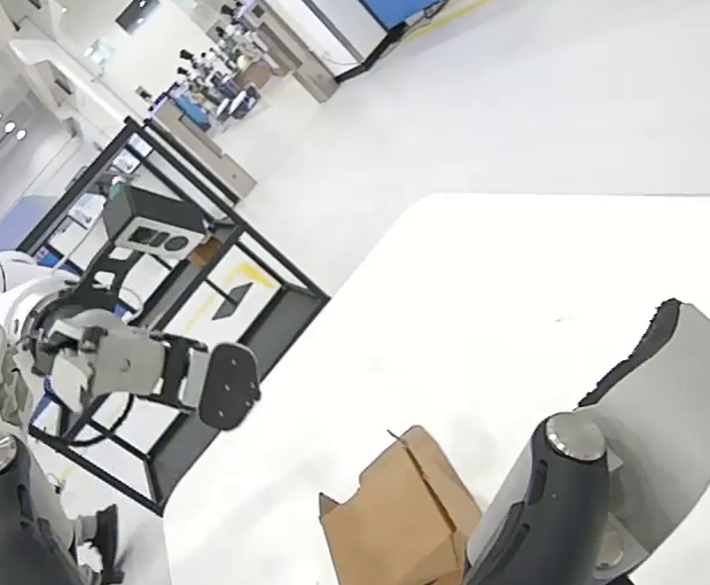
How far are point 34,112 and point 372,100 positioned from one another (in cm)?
386.2

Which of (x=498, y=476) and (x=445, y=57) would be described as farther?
(x=445, y=57)

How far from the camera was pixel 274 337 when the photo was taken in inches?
64.33

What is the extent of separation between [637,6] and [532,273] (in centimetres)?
223.0

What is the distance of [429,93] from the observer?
3.442 metres

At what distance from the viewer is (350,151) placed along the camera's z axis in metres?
3.770

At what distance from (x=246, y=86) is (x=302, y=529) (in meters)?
5.628

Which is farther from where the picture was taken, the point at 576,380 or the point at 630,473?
the point at 576,380

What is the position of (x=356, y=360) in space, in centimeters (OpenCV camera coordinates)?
(-1.6, 9.2, 67.5)

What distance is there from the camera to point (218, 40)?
541.3cm

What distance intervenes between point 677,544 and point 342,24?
4859 mm

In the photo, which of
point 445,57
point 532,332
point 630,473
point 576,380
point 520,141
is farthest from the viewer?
point 445,57

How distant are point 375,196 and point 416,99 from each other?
958 mm

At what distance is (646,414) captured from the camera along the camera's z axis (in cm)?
9.3

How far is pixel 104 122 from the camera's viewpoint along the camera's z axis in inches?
212.64

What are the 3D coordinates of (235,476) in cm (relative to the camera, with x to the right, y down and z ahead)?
(-16.8, 24.4, 69.6)

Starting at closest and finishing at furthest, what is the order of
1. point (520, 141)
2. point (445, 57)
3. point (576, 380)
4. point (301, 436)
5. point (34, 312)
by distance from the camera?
point (34, 312), point (576, 380), point (301, 436), point (520, 141), point (445, 57)

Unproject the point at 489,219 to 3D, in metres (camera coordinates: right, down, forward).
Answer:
(0.141, -0.077, 0.660)

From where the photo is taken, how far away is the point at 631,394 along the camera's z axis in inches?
3.72

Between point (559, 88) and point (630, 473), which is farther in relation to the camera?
point (559, 88)

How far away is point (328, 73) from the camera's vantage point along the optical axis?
16.780ft

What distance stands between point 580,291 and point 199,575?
49.9 cm

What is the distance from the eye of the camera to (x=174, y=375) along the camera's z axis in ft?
1.220
